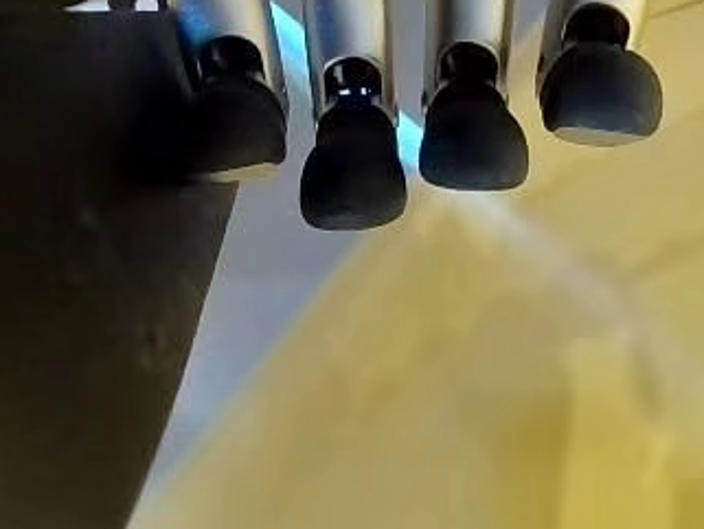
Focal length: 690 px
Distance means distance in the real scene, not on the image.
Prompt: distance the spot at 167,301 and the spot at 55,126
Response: About 2.6 centimetres

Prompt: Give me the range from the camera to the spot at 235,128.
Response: About 9.9 centimetres

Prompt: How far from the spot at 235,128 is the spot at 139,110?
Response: About 1.3 centimetres

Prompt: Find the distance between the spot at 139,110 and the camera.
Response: About 9.2 centimetres

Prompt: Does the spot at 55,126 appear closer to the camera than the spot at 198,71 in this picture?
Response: Yes

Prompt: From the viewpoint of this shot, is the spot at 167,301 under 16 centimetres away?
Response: Yes

